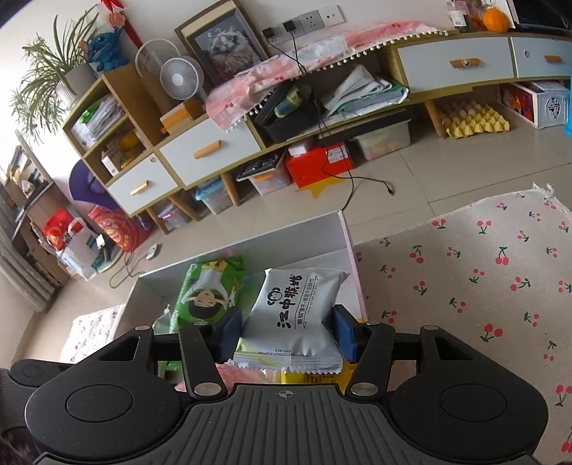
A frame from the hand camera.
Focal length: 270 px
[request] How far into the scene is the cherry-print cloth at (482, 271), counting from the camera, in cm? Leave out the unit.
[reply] 16.5
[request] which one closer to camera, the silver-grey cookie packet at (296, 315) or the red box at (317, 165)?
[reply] silver-grey cookie packet
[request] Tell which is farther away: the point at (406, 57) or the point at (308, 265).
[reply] point at (406, 57)
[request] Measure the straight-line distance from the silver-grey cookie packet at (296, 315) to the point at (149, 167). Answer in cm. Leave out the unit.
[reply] 106.1
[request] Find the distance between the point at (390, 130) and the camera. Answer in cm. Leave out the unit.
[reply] 82.9
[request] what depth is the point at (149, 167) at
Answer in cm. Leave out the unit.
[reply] 95.4
